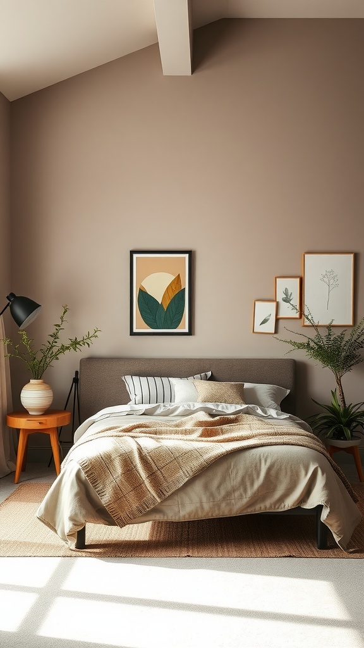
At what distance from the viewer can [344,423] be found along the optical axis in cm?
470

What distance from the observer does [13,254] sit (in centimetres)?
518

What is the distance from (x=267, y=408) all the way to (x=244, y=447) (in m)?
1.33

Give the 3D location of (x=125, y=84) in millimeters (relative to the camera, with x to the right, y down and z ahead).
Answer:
(-506, -2141, 5164)

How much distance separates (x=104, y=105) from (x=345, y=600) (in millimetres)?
4345

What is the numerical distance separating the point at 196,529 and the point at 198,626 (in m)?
1.10

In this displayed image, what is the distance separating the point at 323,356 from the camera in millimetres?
4754

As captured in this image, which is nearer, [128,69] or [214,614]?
[214,614]

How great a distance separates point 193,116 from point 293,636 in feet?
13.9

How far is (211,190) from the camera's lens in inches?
203

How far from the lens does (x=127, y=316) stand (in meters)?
5.18

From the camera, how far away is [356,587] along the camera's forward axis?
2709 millimetres

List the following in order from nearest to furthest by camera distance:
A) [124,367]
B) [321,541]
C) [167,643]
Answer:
[167,643] < [321,541] < [124,367]

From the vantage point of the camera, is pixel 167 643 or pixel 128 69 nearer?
pixel 167 643

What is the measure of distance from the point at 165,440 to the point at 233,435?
0.41 meters

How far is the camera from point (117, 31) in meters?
4.68

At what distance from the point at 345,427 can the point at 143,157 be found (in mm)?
2914

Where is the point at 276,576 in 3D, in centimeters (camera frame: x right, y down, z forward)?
(46, 124, 283)

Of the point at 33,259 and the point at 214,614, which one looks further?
the point at 33,259

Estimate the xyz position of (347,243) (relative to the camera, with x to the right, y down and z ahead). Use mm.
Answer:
(1471, -717, 5133)

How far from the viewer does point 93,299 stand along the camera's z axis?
519cm

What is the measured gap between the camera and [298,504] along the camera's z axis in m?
3.13

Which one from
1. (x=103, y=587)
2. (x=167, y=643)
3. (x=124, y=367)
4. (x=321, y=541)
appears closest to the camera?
(x=167, y=643)
